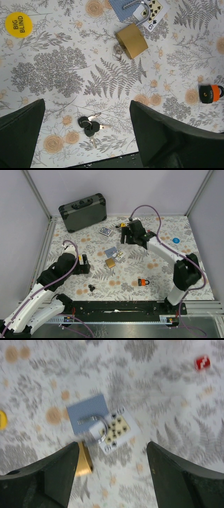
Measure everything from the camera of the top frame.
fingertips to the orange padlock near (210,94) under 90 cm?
Yep.
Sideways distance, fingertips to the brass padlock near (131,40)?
9.3 cm right.
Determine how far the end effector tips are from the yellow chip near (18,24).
Roughly 24.2 cm.
